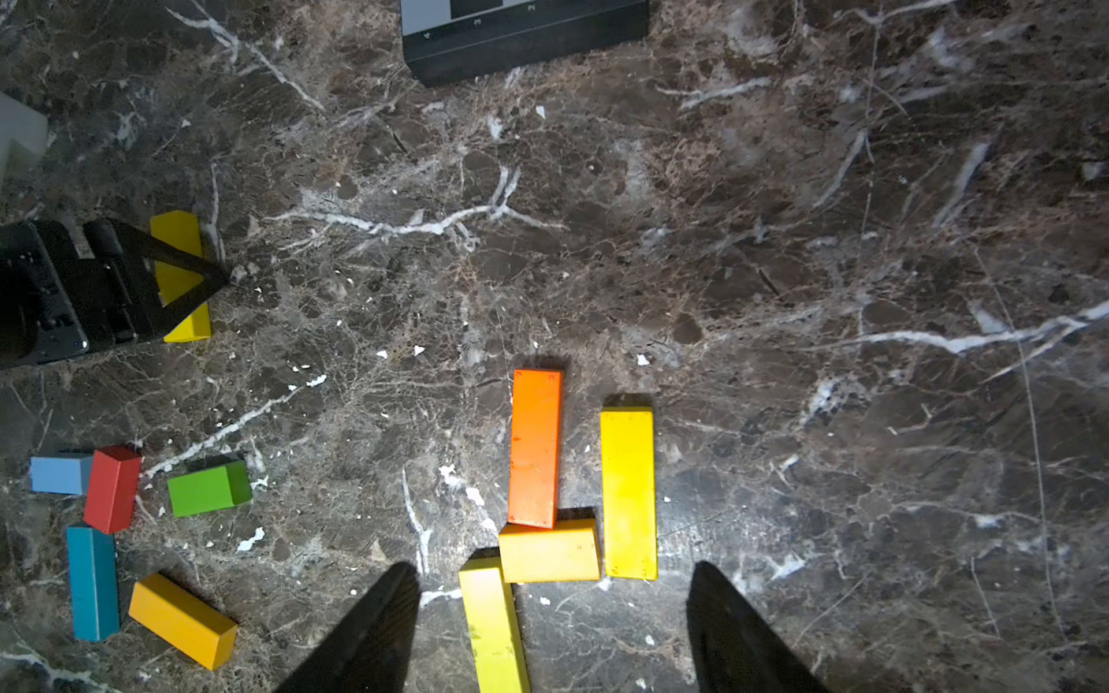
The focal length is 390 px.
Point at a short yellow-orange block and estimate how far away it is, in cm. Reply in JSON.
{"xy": [167, 610], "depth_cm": 30.6}
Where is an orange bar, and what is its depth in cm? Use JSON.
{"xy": [537, 386], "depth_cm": 23.4}
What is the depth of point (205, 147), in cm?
30.1
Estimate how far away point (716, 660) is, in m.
0.08
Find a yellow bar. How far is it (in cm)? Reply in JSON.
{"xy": [625, 422], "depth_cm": 22.3}
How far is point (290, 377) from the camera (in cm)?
29.0
